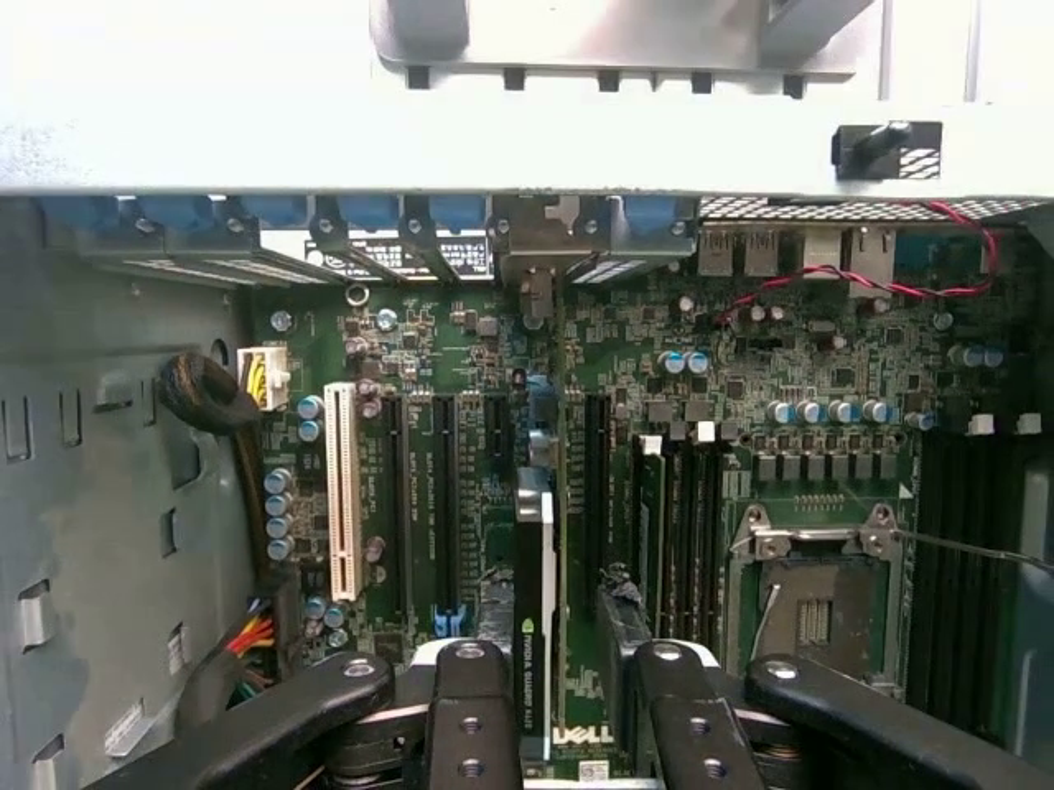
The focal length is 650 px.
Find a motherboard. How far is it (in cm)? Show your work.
Location: (676, 456)
Edge pixels: (270, 555), (919, 472)
Size in pixels = √((919 - 270)² + (555 - 472)²) = 654 px
True size ≈ 27.0 cm
Depth = focal length · true size / size in pixels = 650 · 27.0 / 654 = 26.8 cm
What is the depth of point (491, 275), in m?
0.259
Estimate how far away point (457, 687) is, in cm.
9.5
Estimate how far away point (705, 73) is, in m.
0.269
